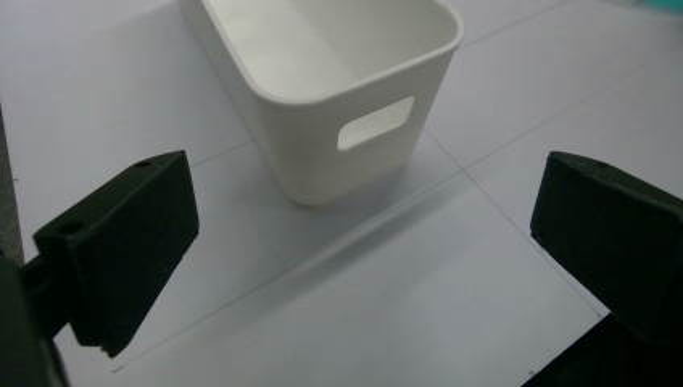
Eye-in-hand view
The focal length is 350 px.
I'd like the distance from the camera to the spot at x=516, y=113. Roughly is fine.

251 millimetres, roughly.

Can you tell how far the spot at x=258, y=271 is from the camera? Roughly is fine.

190 millimetres, roughly.

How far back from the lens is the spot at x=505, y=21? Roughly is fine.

The spot at x=505, y=21 sits about 304 millimetres away.

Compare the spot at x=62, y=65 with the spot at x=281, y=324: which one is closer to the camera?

That's the spot at x=281, y=324.

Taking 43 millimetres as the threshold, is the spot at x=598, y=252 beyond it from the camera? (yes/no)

yes

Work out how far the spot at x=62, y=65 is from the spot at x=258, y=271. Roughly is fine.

The distance is about 237 millimetres.

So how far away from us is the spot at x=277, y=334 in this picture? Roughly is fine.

Estimated at 174 millimetres.

